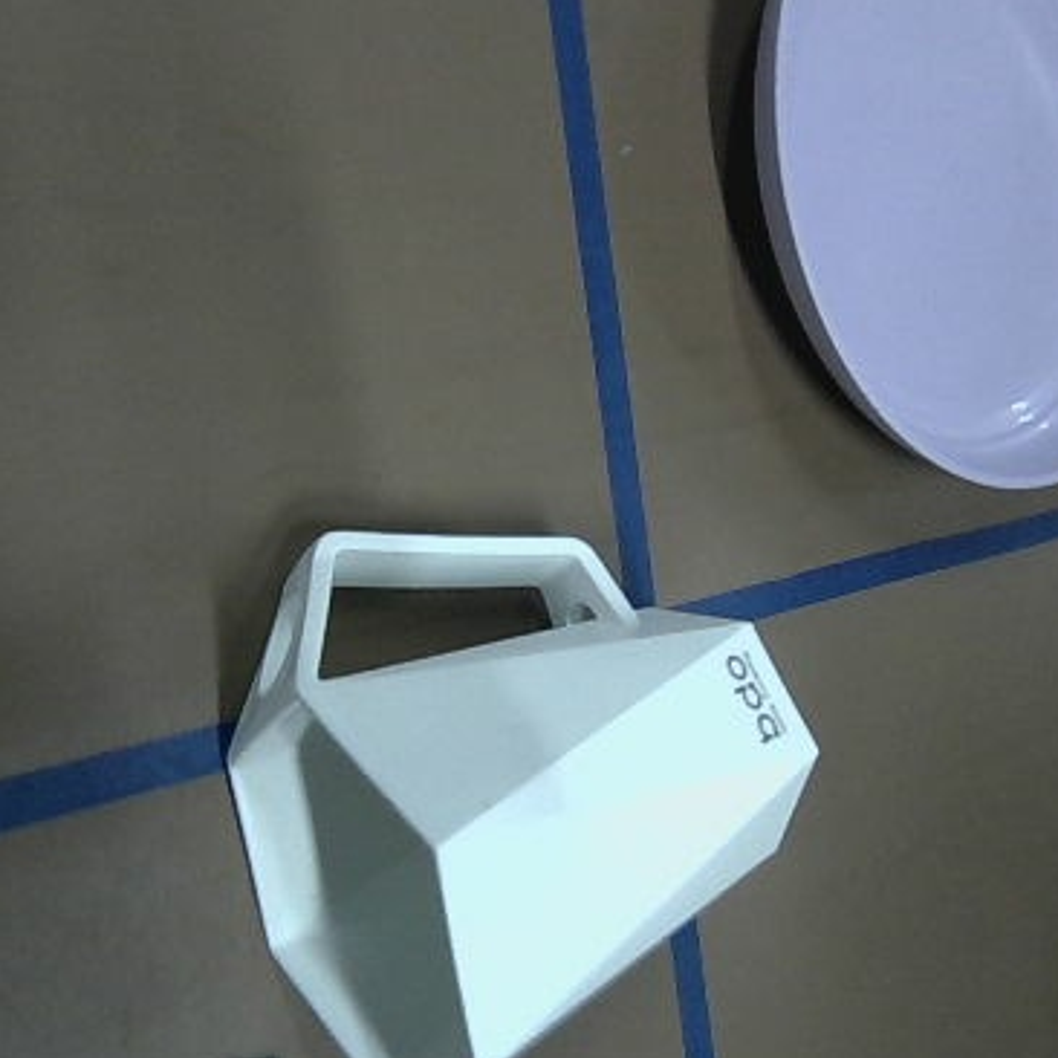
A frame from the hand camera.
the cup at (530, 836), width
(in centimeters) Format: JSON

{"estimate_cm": 10.9}

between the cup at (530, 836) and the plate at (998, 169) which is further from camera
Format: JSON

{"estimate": "plate"}

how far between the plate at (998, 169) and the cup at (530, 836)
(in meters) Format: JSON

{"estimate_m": 0.285}

